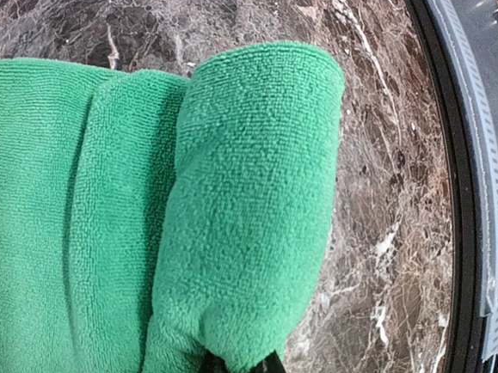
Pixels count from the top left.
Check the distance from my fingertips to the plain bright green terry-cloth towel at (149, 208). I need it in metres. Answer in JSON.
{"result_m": 0.061}
